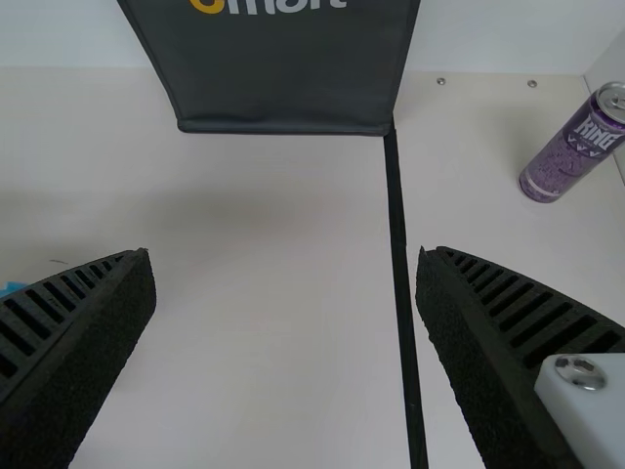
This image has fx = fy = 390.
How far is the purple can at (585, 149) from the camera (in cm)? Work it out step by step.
Physical span ~ 5.3 cm
Opposite edges: (563, 127), (599, 162)
Span in pixels = sqrt((599 - 563)**2 + (162 - 127)**2) = 50 px
Distance from the camera = focal length * physical span / span in pixels = 390 * 5.3 / 50 = 41.3 cm
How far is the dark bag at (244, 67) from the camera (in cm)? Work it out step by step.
Physical span ~ 29.0 cm
Opposite edges: (154, 67), (402, 67)
Span in pixels = 402 - 154 = 248 px
Distance from the camera = focal length * physical span / span in pixels = 390 * 29.0 / 248 = 45.6 cm
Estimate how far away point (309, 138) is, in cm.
53.8
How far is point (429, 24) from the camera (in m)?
0.528
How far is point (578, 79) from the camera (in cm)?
59.5
